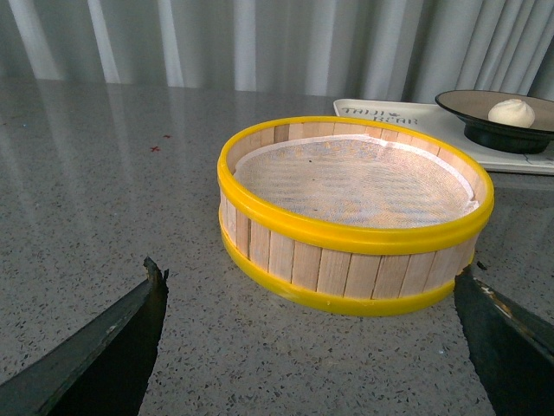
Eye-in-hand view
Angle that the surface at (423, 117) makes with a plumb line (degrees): 87
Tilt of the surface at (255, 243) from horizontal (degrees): 89
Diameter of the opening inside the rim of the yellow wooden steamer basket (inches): 8.3
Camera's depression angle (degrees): 32
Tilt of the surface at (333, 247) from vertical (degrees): 7
